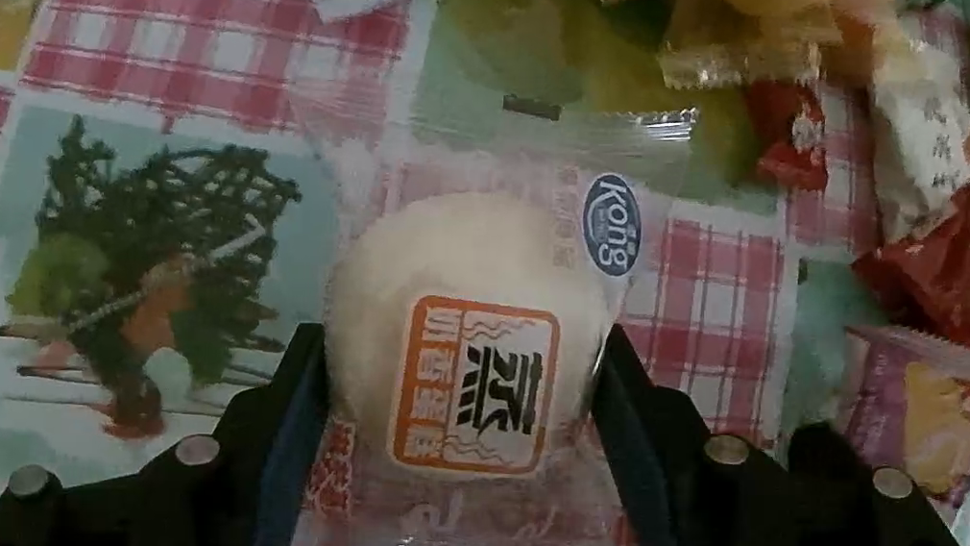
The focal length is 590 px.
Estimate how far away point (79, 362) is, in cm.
13.5
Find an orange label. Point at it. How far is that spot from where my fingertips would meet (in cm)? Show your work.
Where the fingertips would meet: at (453, 341), depth ≈ 13.1 cm
Orange label: at (475, 383), depth ≈ 9.5 cm
Ahead = object depth - fingertip depth = 9.5 - 13.1 = -3.6 cm
Right of the fingertips ≈ 0.4 cm
Down from the fingertips ≈ -0.2 cm
Straight-line distance = √(ahead² + right² + down²) = √((-3.6)² + 0.4² + (-0.2)²) = 3.6 cm
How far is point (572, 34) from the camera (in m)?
0.169
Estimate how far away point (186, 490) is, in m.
0.066
